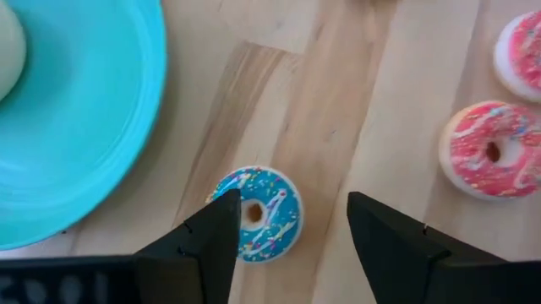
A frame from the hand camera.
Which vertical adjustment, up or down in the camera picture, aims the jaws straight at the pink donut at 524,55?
up
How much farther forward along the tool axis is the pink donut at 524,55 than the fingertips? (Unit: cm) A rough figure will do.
4 centimetres
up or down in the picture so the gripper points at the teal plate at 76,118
up
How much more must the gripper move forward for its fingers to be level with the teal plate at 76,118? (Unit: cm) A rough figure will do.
7 centimetres
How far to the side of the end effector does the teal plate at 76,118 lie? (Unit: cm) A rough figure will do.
left by 13 centimetres
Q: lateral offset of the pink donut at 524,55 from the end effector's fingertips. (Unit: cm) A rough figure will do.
right by 11 centimetres
